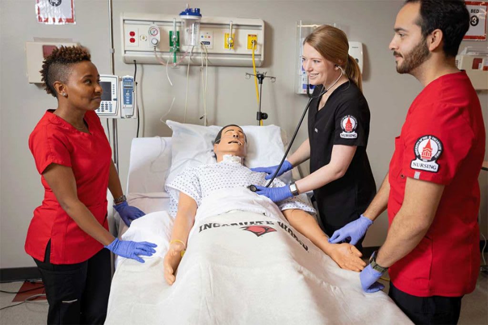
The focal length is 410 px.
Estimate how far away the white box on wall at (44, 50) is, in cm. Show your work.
Edge pixels: (25, 44), (76, 44)
Physical span ≈ 29.3 cm
Span in pixels = 76 - 25 = 51 px
Distance = focal length × physical span / span in pixels = 410 × 29.3 / 51 = 235.5 cm
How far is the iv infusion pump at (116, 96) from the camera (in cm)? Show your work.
Edge pixels: (115, 75), (115, 118)
Physical span ≈ 21.9 cm
Span in pixels = 118 - 75 = 43 px
Distance = focal length × physical span / span in pixels = 410 × 21.9 / 43 = 208.8 cm
